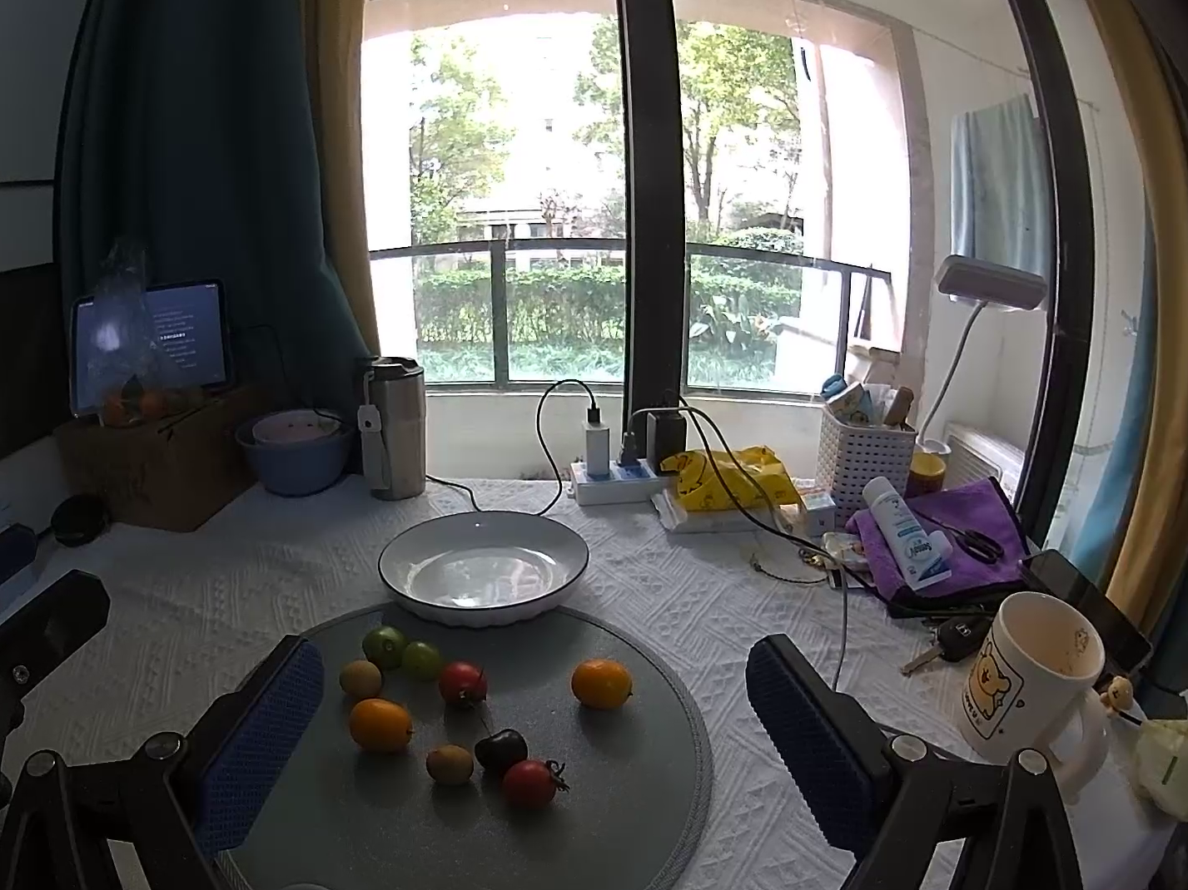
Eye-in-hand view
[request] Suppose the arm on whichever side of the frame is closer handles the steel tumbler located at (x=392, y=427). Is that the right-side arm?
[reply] no
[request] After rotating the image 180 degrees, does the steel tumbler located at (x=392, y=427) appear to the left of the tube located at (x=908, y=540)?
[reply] no
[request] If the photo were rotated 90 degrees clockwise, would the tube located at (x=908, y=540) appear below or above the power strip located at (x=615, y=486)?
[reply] below
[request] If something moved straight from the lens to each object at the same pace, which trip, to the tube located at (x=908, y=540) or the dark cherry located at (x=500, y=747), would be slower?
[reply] the tube
